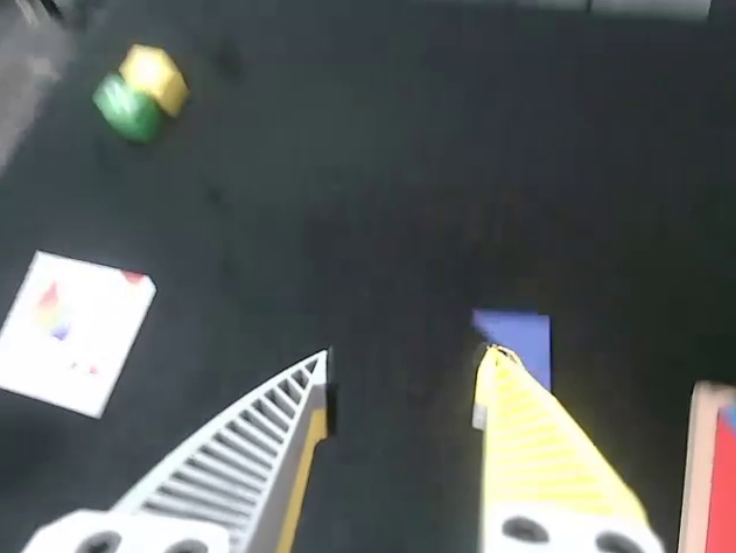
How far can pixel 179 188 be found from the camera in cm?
40.5

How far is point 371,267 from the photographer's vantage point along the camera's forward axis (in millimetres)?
363

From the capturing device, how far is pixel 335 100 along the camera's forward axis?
0.408 meters

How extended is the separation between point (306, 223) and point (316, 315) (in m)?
0.069

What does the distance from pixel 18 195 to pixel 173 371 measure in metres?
0.208

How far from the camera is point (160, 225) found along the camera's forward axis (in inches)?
15.64

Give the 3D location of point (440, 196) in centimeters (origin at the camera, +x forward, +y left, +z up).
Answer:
(37.2, -5.1, 5.6)

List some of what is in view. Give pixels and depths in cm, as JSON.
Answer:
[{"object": "white picture card", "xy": [72, 330], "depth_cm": 38.1}, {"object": "purple triangle", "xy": [518, 336], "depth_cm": 32.7}]

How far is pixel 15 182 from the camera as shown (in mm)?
429

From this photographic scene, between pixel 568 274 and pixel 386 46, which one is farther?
pixel 386 46

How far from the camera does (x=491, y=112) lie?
386 mm

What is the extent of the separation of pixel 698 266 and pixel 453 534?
22.1 centimetres

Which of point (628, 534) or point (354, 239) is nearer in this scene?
point (628, 534)

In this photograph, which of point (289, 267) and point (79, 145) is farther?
point (79, 145)

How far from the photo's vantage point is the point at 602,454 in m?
0.310

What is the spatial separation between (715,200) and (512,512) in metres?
0.346

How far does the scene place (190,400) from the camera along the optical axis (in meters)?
0.354

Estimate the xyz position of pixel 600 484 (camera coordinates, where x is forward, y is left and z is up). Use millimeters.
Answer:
(84, -36, -32)
